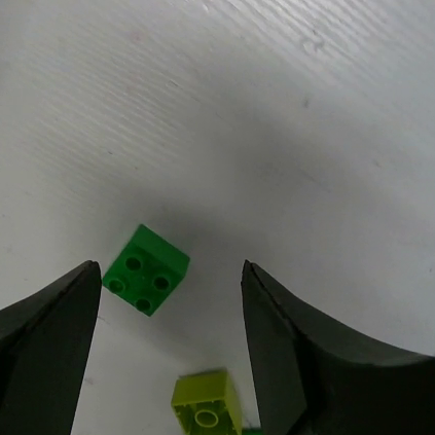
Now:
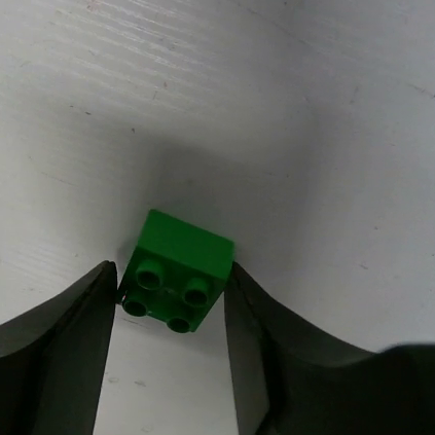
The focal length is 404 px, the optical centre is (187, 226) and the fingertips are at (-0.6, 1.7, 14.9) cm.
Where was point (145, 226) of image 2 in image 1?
[135, 232]
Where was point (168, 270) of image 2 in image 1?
[146, 262]
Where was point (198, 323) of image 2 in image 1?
[158, 305]
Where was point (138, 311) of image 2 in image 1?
[117, 289]
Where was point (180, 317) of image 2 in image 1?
[145, 298]
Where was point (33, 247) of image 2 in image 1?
[40, 242]
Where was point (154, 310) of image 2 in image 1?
[129, 290]
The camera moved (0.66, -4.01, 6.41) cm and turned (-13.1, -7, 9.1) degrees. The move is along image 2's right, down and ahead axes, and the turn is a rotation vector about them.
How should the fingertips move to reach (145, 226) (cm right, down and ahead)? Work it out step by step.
In image 1: (135, 232)
Lens distortion: small
Without the rotation = (135, 232) rotated by (13.1, 7, -9.1) degrees = (178, 143)
Shift in y = 143 - 226 = -83 px
Pixels from centre = 143 - 226 = -83 px
Depth = (focal length · move down - pixels from centre · move ahead) / shift = (404 · (-4.01) - (-83) · 6.41) / (-83) = (-1620.04 - (-532.03)) / (-83) = -1088.01 / (-83) = 13.1 cm
Right of the camera = (x - centre x) · depth / focal length = (145 - 187) · 13.1 / 404 = -1.4 cm
Down from the camera = (y - centre y) · depth / focal length = (226 - 226) · 13.1 / 404 = 0.0 cm
Offset = (right, down, depth) - fingertips = (-1.4, 0.0, 13.1) - (-0.6, 1.7, 14.9) = (-0.8, -1.7, -1.8) cm
Between the fingers? no
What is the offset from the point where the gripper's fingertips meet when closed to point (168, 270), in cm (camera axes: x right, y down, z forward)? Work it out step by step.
In image 1: (146, 262)
Lens distortion: small
Without the rotation = (146, 262) rotated by (13.1, 7, -9.1) degrees = (194, 172)
Shift in y = 172 - 270 = -98 px
Pixels from centre = 172 - 226 = -54 px
Depth = (focal length · move down - pixels from centre · move ahead) / shift = (404 · (-4.01) - (-54) · 6.41) / (-98) = (-1620.04 - (-346.14)) / (-98) = -1273.9 / (-98) = 13.0 cm
Right of the camera = (x - centre x) · depth / focal length = (168 - 187) · 13.0 / 404 = -0.6 cm
Down from the camera = (y - centre y) · depth / focal length = (270 - 226) · 13.0 / 404 = 1.4 cm
Offset = (right, down, depth) - fingertips = (-0.6, 1.4, 13.0) - (-0.6, 1.7, 14.9) = (0.0, -0.3, -1.9) cm
Between the fingers? maybe
